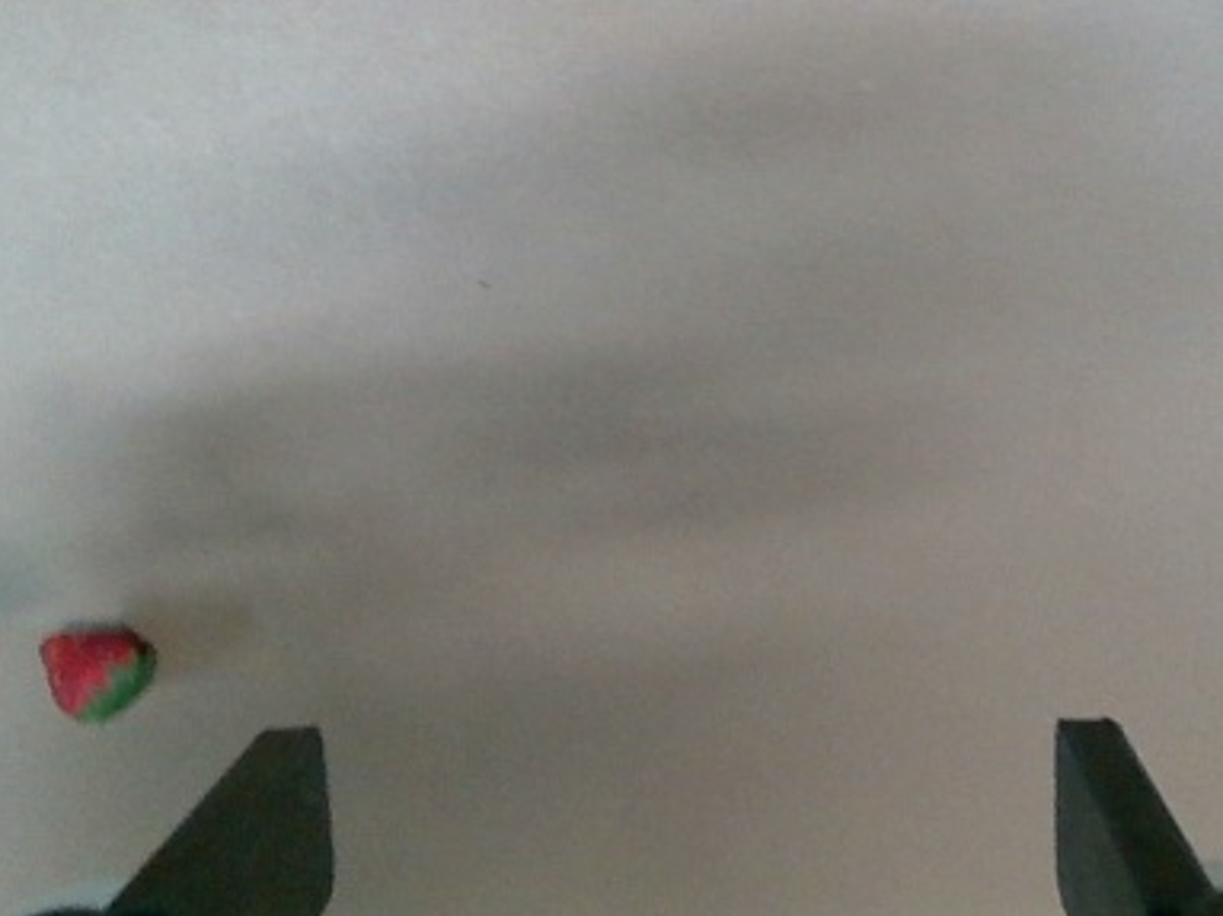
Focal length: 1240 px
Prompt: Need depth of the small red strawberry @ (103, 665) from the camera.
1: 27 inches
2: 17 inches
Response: 2

